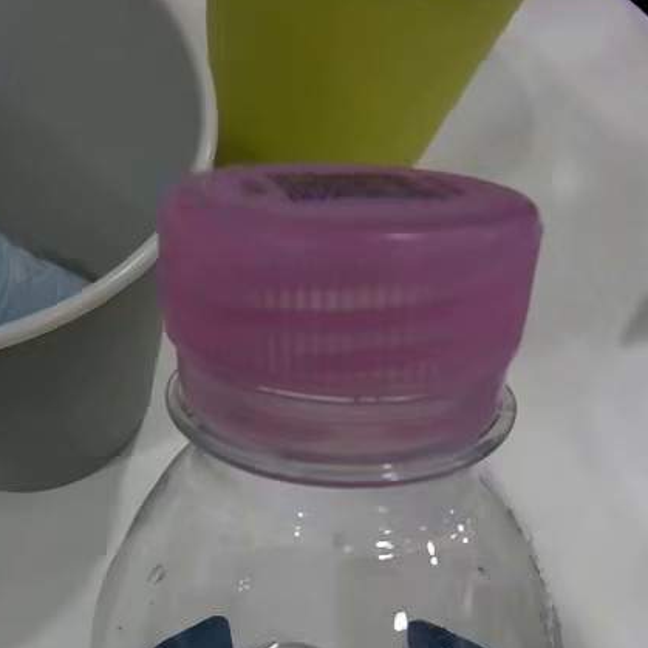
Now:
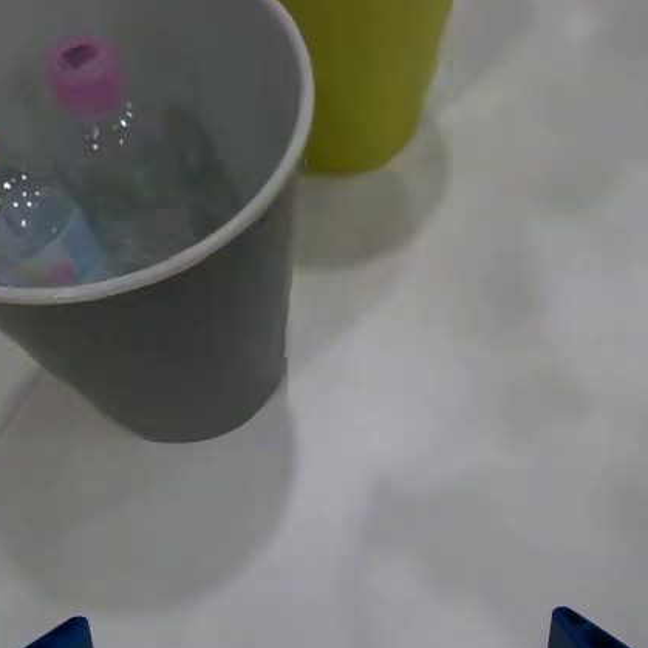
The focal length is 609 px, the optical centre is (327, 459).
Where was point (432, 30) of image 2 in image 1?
[409, 127]
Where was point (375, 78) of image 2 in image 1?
[336, 151]
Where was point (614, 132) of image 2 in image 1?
[560, 289]
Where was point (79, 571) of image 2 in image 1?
out of view
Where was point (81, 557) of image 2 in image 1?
out of view
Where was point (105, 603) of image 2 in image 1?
out of view
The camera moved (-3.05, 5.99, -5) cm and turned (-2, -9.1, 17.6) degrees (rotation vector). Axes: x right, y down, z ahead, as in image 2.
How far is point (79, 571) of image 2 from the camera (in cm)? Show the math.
Match in image 1: out of view, so can't triangulate
Depth by eye ≈ 42.1 cm
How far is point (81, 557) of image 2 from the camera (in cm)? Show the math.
Match in image 1: out of view, so can't triangulate
Depth by eye ≈ 42.4 cm
